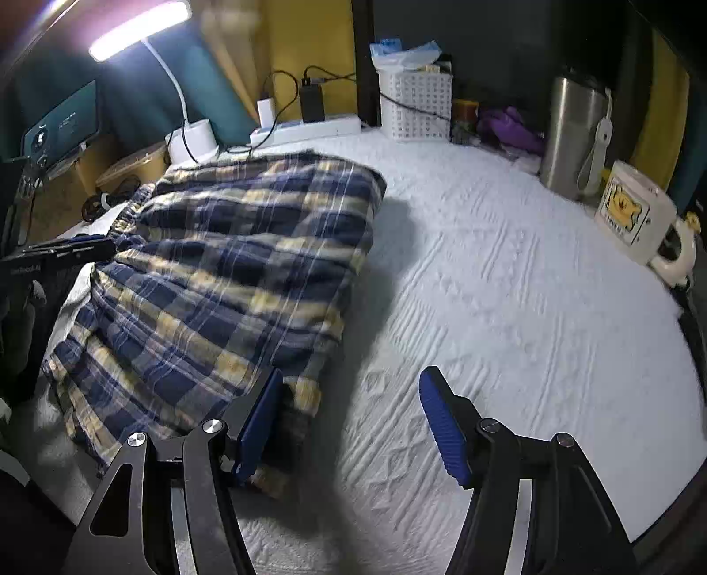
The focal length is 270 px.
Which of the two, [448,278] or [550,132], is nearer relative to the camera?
[448,278]

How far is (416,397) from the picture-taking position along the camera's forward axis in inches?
4.85

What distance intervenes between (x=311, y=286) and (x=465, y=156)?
30.3 cm

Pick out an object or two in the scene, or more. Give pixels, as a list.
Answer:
- steel tumbler [572,133]

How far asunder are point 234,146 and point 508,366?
1.744ft

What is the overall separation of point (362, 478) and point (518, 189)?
313 millimetres

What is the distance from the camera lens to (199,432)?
0.067 m

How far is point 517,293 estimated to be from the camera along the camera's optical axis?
0.520ft

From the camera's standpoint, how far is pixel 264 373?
4.09 inches

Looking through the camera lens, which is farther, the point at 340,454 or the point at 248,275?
the point at 248,275

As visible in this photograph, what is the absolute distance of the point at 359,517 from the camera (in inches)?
3.52

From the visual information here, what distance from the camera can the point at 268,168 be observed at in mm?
203

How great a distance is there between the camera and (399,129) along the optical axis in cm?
33.2

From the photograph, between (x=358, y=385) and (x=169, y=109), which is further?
(x=169, y=109)

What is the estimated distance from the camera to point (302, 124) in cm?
37.8

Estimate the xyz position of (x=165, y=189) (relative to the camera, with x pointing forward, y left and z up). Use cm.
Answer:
(19.9, 17.8, 11.0)

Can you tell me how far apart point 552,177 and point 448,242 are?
0.206 metres

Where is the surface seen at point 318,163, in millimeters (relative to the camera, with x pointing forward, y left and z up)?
(200, 27, 114)
